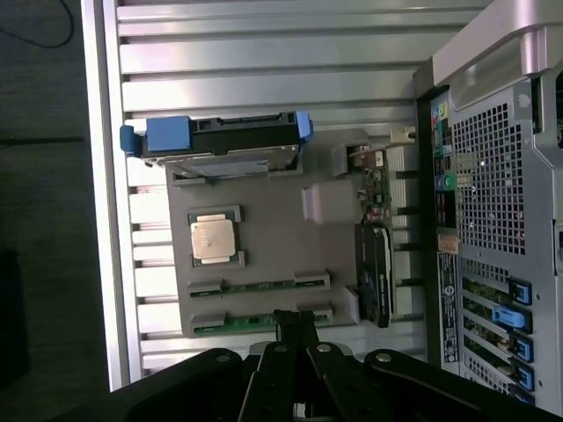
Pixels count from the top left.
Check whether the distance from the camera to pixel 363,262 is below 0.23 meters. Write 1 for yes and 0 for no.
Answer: 0
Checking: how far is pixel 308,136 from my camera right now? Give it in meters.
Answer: Approximately 0.215 meters
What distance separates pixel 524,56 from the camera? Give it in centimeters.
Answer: Approximately 22.3 centimeters
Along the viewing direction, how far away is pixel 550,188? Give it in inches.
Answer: Approximately 8.5 inches
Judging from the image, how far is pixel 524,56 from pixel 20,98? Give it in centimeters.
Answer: Approximately 149.2 centimeters
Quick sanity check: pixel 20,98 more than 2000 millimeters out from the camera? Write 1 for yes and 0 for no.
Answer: 0
